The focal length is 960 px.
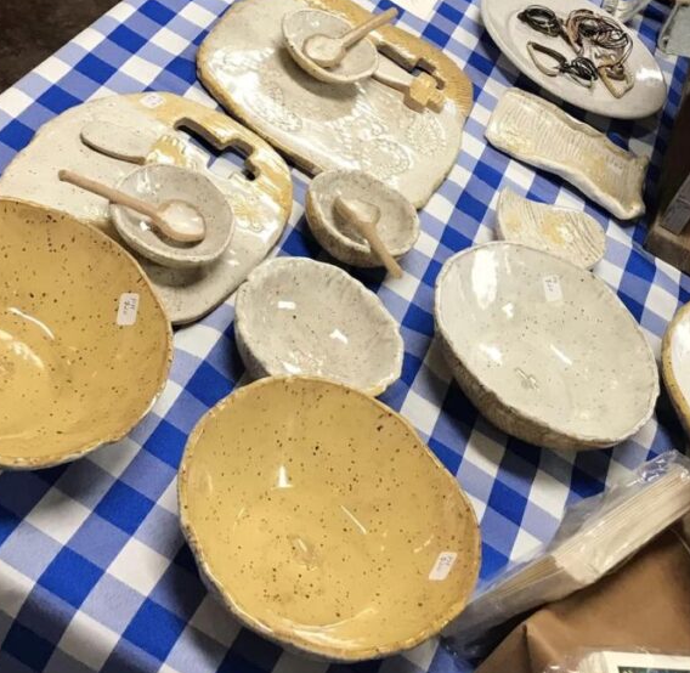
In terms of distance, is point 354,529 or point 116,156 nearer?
point 354,529

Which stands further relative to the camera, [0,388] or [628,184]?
[628,184]

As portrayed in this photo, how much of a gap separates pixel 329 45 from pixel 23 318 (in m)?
0.65

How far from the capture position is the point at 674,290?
1345 millimetres

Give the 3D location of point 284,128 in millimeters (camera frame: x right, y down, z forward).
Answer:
(-77, -272, 1282)

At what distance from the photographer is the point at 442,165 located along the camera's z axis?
4.37ft

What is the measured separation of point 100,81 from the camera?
4.00 feet

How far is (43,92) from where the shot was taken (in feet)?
3.83

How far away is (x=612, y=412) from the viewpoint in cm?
109

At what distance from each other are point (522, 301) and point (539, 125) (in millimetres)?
431

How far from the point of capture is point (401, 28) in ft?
4.99

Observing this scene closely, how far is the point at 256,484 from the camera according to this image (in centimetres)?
90

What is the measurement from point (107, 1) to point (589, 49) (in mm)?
1467

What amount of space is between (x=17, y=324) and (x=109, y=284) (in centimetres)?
9

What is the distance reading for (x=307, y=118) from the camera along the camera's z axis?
1.31 metres

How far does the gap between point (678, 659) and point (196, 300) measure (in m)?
0.59

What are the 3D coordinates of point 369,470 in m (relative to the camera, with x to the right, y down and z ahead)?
(0.02, 0.13, 0.93)

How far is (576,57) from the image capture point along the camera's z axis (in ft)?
5.23

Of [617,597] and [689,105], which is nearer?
[617,597]

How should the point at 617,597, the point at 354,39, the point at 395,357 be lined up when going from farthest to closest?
the point at 354,39 → the point at 395,357 → the point at 617,597

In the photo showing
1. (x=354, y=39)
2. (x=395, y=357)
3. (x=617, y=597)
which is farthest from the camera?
(x=354, y=39)

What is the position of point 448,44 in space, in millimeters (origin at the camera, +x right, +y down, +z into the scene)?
(169, -473, 1566)

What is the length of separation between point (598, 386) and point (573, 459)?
10cm
